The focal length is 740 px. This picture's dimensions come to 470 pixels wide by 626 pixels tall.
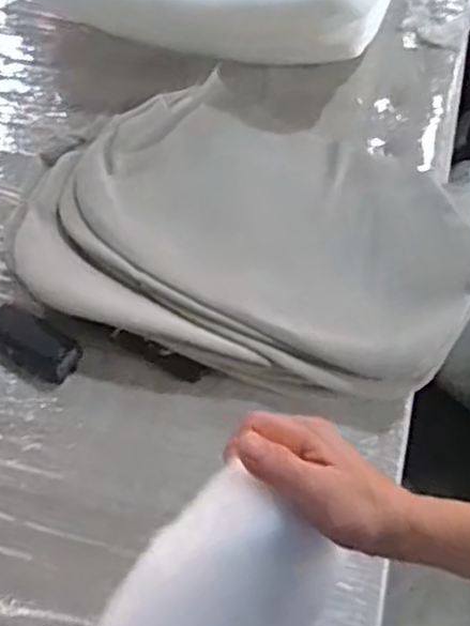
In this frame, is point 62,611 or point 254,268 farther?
point 254,268

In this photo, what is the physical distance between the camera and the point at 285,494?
468 millimetres

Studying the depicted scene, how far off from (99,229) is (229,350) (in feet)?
0.655

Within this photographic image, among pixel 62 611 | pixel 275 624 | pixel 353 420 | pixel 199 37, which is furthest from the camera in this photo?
pixel 199 37

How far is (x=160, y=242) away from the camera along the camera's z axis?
816 millimetres

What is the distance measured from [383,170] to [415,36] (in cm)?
24.8

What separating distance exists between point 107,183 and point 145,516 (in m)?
0.366

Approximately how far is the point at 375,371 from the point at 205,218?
25.7 cm

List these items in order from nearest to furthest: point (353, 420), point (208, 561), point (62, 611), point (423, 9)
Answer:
point (208, 561), point (62, 611), point (353, 420), point (423, 9)

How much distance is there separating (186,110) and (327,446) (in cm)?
52.7

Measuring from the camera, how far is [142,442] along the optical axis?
2.491 feet

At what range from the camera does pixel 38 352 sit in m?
0.797

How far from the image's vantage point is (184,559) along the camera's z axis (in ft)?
1.489

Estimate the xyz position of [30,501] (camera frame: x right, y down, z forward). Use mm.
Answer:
(-200, 186, 733)

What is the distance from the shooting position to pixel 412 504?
1.568 feet

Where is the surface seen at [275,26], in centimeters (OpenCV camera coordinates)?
(4.4, -30.4, 80.4)

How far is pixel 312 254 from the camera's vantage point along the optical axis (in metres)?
0.813

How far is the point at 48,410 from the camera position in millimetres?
782

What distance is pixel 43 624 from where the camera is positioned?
683mm

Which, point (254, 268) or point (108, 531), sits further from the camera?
point (254, 268)

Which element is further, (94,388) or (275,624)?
(94,388)

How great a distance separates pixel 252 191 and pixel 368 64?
0.263 meters

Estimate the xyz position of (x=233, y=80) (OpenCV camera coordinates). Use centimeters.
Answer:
(0.0, -29.5, 96.2)
